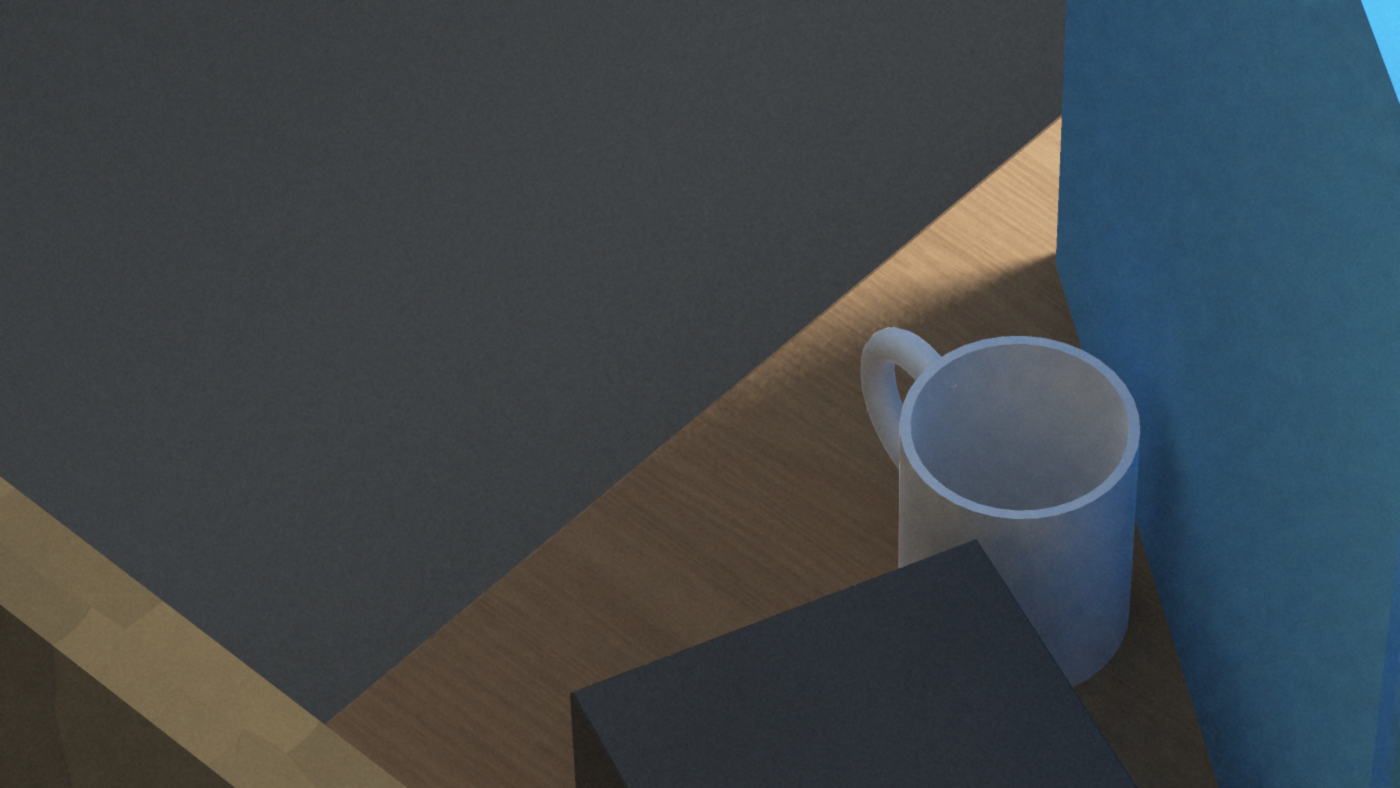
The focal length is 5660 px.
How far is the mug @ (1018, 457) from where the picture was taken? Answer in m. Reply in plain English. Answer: Looking through the camera, the mug @ (1018, 457) is about 1.62 m away.
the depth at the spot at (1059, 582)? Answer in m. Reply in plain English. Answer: The depth of the spot at (1059, 582) is 1.57 m.
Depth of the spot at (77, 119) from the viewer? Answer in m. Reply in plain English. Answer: The camera is separated from the spot at (77, 119) by 2.62 m.
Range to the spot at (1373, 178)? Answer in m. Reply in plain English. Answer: In camera coordinates, the spot at (1373, 178) has a depth of 1.28 m.
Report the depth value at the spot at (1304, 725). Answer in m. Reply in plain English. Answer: From the lens, the spot at (1304, 725) is about 1.45 m away.
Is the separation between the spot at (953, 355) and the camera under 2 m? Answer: Yep
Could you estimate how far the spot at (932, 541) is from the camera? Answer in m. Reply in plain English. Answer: In this image, the depth of the spot at (932, 541) is roughly 1.57 m.
